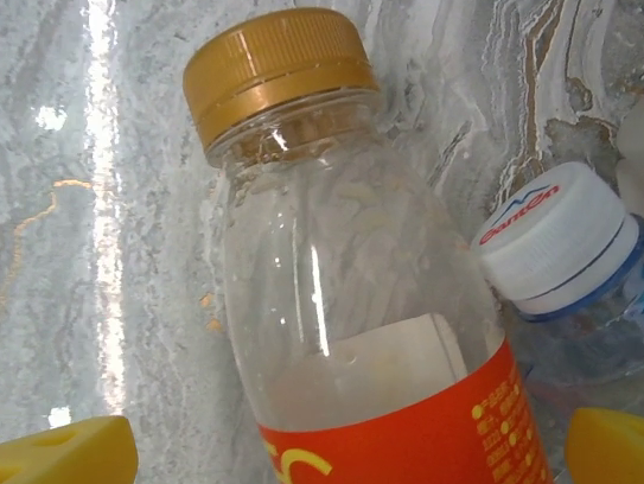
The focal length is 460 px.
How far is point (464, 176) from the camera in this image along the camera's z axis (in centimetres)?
12.8

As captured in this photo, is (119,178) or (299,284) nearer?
(299,284)

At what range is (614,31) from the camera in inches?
4.85

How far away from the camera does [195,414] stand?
137mm

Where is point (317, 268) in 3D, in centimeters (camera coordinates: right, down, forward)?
(-0.1, 0.5, 8.7)

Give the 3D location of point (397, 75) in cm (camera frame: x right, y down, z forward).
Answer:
(2.1, -4.5, 12.6)

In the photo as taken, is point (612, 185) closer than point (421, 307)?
No

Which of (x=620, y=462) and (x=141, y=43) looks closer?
(x=620, y=462)

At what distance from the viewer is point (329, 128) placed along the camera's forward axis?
92 mm

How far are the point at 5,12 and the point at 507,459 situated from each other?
0.161 m

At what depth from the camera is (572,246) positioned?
87mm

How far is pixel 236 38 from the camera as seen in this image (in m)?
0.084

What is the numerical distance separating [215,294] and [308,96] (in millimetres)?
68

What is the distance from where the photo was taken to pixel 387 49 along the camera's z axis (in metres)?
0.125

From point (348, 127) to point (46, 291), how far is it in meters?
0.100

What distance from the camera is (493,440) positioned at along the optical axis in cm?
8.0

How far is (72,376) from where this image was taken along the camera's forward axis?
0.449 feet

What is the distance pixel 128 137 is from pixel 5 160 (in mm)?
35

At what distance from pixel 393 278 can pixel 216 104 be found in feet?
0.152

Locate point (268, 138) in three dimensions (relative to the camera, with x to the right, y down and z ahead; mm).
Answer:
(-10, -20, 91)

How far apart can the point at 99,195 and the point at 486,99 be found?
0.363ft
